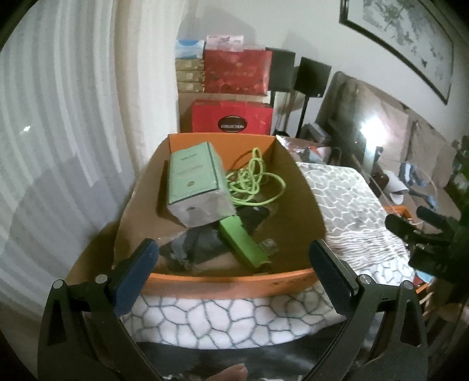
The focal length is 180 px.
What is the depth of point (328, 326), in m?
0.178
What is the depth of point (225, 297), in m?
0.206
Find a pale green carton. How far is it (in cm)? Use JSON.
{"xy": [196, 179], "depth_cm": 26.4}
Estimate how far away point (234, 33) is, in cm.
78.2
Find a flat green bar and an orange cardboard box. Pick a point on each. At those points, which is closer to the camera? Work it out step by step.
Flat green bar: at (243, 243), depth: about 26.0 cm
Orange cardboard box: at (223, 286), depth: about 16.4 cm
Comparison: 16.4 < 26.0
Closer to the camera: orange cardboard box
